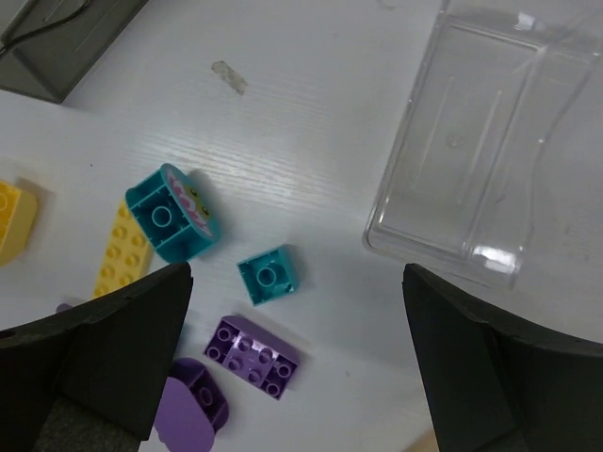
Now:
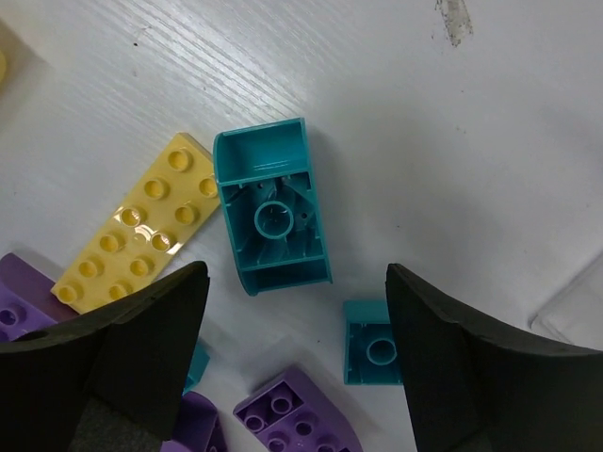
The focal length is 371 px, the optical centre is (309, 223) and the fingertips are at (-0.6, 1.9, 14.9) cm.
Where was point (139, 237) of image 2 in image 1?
[120, 263]
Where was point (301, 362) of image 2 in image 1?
[240, 312]
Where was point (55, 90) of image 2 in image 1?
[62, 205]
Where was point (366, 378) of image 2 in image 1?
[264, 298]
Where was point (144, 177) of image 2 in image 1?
[112, 229]
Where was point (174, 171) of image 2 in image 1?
[124, 219]
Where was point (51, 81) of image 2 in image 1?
[59, 201]
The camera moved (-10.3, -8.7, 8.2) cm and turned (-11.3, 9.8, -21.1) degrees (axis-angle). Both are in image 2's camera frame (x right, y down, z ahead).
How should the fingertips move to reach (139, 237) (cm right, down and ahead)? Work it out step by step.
Same point in image 1: (120, 263)
Lens distortion: small
Without the rotation = (120, 263) rotated by (11.3, -9.8, 21.1) degrees = (40, 98)
Shift in y = 98 - 237 = -139 px
Pixels from centre = 98 - 223 = -125 px
Depth = (focal length * move down - pixels from centre * move ahead) / shift = (371 * (-8.7) - (-125) * 8.2) / (-139) = (-3227.7 - (-1025)) / (-139) = -2202.7 / (-139) = 15.8 cm
Right of the camera = (x - centre x) * depth / focal length = (139 - 309) * 15.8 / 371 = -7.2 cm
Down from the camera = (y - centre y) * depth / focal length = (237 - 223) * 15.8 / 371 = 0.6 cm
From the fingertips = (right, down, depth) - fingertips = (-7.2, 0.6, 15.8) - (-0.6, 1.9, 14.9) = (-6.6, -1.3, 0.9) cm
Is that point where the fingertips would close? no
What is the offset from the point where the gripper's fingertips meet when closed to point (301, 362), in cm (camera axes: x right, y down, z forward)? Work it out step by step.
Same point in image 1: (240, 312)
Lens distortion: small
Without the rotation = (240, 312) rotated by (11.3, -9.8, 21.1) degrees = (159, 198)
Shift in y = 198 - 362 = -164 px
Pixels from centre = 198 - 223 = -25 px
Depth = (focal length * move down - pixels from centre * move ahead) / shift = (371 * (-8.7) - (-25) * 8.2) / (-164) = (-3227.7 - (-205)) / (-164) = -3022.7 / (-164) = 18.4 cm
Right of the camera = (x - centre x) * depth / focal length = (301 - 309) * 18.4 / 371 = -0.4 cm
Down from the camera = (y - centre y) * depth / focal length = (362 - 223) * 18.4 / 371 = 6.9 cm
From the fingertips = (right, down, depth) - fingertips = (-0.4, 6.9, 18.4) - (-0.6, 1.9, 14.9) = (0.2, 5.0, 3.5) cm
Is that point where the fingertips would close? no
